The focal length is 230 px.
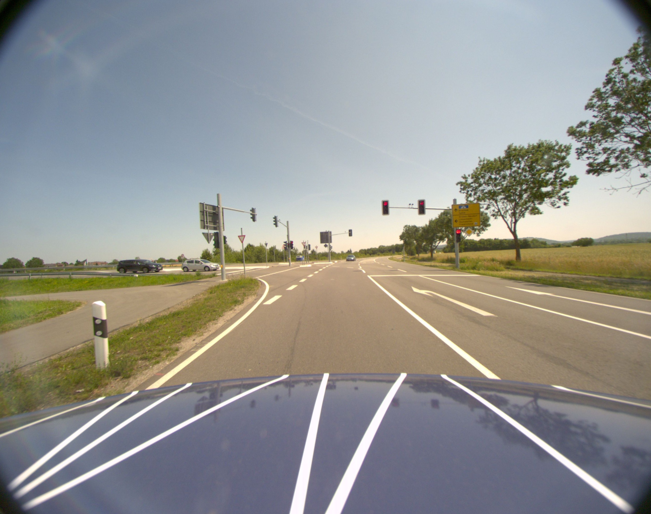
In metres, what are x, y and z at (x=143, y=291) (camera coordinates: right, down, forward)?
(-11.10, 1.95, 13.84)

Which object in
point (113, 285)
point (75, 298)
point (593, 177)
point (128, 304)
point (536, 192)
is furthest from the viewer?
point (536, 192)

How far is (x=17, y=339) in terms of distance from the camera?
5.97 m

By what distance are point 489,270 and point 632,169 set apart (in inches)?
371

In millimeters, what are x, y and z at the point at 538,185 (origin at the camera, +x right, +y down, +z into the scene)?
(21320, -7423, 23013)

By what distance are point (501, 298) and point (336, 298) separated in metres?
5.80

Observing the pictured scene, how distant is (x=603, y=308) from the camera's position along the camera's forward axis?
6.38 m

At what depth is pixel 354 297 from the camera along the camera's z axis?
857cm

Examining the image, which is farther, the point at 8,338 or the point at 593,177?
the point at 593,177

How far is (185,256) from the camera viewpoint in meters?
50.8

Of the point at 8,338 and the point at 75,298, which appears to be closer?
the point at 8,338

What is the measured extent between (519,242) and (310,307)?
27.0m

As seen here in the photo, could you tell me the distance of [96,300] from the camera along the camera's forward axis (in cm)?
1176

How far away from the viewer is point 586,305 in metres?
6.75

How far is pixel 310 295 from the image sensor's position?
31.4 ft

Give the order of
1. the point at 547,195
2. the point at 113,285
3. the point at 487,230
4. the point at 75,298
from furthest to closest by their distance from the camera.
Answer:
the point at 487,230, the point at 547,195, the point at 113,285, the point at 75,298

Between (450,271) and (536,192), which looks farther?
(536,192)

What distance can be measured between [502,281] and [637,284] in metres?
5.99

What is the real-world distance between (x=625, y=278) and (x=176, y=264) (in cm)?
5036

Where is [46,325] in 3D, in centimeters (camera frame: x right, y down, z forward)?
(-895, 211, 731)

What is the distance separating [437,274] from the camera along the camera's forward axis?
16492mm

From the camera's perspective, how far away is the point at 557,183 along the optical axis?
21.6m

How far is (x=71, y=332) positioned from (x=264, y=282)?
884cm
